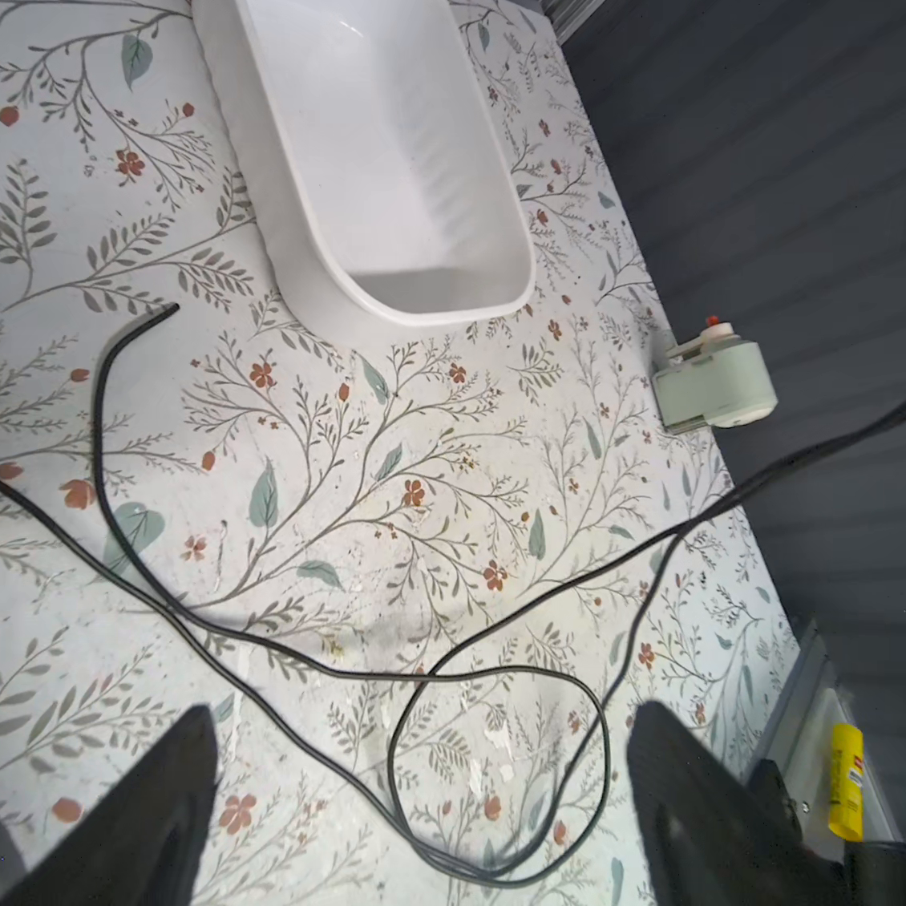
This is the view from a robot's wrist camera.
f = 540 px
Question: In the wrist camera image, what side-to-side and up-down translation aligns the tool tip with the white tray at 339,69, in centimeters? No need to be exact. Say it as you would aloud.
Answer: Left five centimetres, up thirteen centimetres

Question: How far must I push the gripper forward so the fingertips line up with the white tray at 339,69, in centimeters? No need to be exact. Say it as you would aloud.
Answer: Thirty-seven centimetres

